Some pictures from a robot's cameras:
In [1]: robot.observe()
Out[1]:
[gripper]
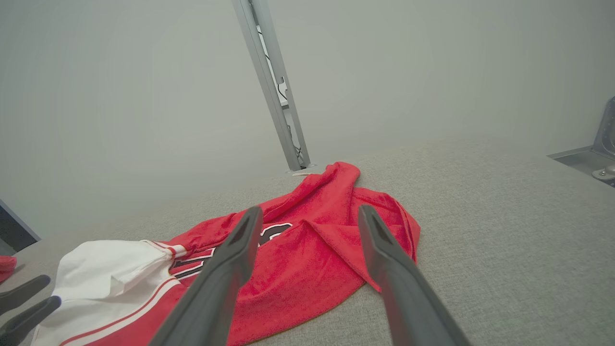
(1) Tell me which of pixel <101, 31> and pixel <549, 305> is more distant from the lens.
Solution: pixel <101, 31>
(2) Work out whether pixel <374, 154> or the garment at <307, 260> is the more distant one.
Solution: pixel <374, 154>
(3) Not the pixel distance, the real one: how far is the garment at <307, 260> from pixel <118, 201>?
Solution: 82.4 cm
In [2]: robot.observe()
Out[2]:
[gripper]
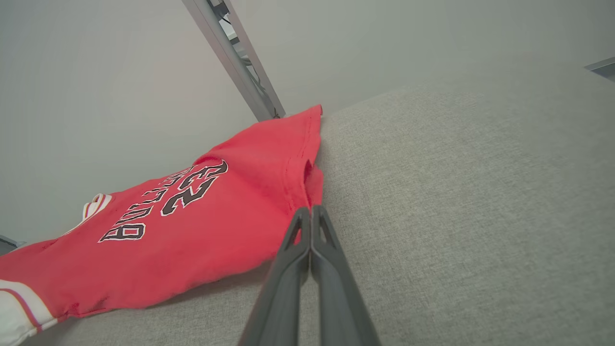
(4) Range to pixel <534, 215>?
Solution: 13.4 cm
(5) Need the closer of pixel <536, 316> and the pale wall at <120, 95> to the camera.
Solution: pixel <536, 316>
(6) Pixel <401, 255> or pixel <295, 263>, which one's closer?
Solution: pixel <295, 263>
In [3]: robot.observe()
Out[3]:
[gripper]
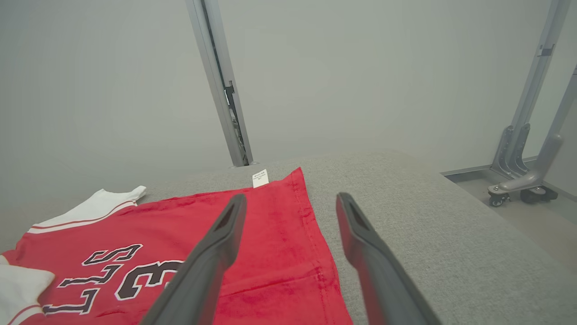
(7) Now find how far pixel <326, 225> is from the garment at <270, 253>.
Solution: 7.4 cm
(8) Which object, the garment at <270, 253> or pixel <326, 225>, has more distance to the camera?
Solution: pixel <326, 225>
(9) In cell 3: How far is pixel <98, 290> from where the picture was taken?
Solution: 20.8 cm
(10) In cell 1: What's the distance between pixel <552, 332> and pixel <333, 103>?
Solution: 61.1 cm
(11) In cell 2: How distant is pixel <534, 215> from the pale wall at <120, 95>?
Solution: 69.0 cm
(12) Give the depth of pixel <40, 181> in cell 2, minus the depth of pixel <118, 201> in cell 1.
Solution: -13.0 cm
